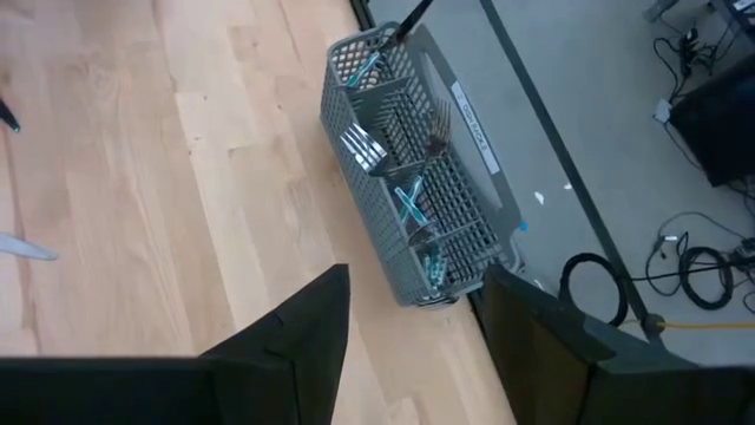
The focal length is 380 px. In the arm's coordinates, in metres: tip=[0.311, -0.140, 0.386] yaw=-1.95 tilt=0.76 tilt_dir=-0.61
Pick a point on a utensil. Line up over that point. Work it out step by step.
Utensil: pixel (368, 152)
Where the gripper would land: (319, 343)
Error right in the picture: about 0.027 m
Error up in the picture: about 0.179 m
Picture right, in the arm's axes = (cos(yaw), sin(yaw)) = (cos(-1.95), sin(-1.95)) = (-0.370, -0.929)
Picture up, in the arm's axes = (-sin(yaw), cos(yaw)) = (0.929, -0.370)
Move = error right * picture right + error up * picture up = 0.027 * (-0.370, -0.929) + 0.179 * (0.929, -0.370) = (0.156, -0.091) m
Goal = tip + move = (0.311, -0.140) + (0.156, -0.091) = (0.467, -0.231) m
Distance to move = sqrt(0.156^2 + (-0.091)^2) = 0.181 m
Lined up before moving (within 0.02 m)? 0.181 >= 0.02, so no
